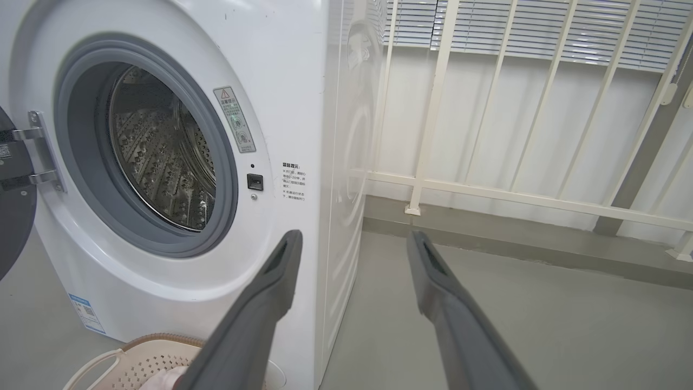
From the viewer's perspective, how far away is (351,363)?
605 mm

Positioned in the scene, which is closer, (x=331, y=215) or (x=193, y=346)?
(x=331, y=215)

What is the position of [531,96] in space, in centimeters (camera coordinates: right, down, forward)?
(72.6, -37.4, 100.4)

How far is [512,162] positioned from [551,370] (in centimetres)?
77.0

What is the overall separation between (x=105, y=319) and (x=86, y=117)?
1.431 ft

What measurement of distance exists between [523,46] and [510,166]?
454mm

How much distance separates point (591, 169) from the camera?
1039 mm

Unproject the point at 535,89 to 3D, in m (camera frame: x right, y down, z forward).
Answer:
(0.733, -0.397, 0.992)

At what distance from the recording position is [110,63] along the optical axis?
14.36 inches

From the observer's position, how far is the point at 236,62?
0.29 meters

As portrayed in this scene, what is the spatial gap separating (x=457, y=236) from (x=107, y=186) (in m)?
1.14

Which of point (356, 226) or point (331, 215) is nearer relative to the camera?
point (331, 215)

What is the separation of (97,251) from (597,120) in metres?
1.56

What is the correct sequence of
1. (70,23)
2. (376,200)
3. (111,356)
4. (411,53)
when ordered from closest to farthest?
(70,23), (111,356), (411,53), (376,200)

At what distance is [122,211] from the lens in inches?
18.92

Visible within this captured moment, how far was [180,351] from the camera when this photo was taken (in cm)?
48.5

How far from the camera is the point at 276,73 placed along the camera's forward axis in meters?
0.28

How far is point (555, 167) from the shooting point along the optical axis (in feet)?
3.51

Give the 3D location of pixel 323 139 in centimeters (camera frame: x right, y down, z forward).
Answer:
(-2.3, -6.2, 30.4)

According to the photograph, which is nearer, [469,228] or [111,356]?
[111,356]

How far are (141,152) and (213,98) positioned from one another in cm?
37.5

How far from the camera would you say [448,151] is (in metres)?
1.15

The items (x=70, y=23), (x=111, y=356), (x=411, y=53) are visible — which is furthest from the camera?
(x=411, y=53)
